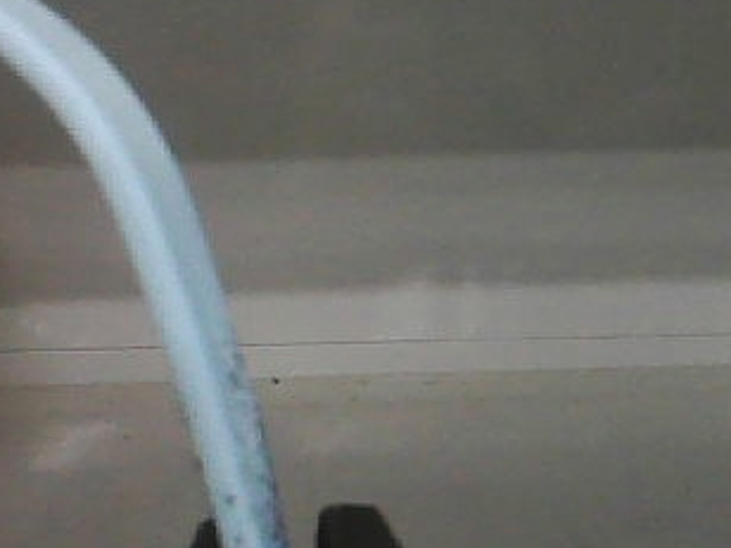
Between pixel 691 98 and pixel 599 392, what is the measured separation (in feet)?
0.55

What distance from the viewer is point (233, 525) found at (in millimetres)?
103

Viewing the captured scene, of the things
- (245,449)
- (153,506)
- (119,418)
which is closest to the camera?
(245,449)

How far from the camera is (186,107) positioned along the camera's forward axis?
57.7 cm

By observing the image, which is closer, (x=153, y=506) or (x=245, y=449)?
(x=245, y=449)

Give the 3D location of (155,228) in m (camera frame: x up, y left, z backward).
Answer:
(0.004, 0.019, -0.102)

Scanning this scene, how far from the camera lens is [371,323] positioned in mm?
628

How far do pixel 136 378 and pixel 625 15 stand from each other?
0.31 metres

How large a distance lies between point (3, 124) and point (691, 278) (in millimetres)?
369

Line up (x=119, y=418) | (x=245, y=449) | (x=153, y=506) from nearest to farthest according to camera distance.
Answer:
(x=245, y=449) < (x=153, y=506) < (x=119, y=418)

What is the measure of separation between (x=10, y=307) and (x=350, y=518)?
0.53 metres

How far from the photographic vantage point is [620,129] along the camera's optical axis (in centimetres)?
61.0

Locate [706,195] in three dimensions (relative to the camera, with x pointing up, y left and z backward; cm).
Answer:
(4.1, -17.7, -62.8)

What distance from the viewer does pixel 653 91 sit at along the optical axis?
605 mm

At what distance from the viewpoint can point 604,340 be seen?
0.65 metres

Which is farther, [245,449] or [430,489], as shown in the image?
[430,489]

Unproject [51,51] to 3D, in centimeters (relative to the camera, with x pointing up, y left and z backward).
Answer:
(2.0, 2.8, -10.3)

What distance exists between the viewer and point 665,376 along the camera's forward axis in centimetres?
67.8

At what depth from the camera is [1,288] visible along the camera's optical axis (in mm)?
601

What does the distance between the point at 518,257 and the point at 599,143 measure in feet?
0.23

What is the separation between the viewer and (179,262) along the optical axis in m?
0.10
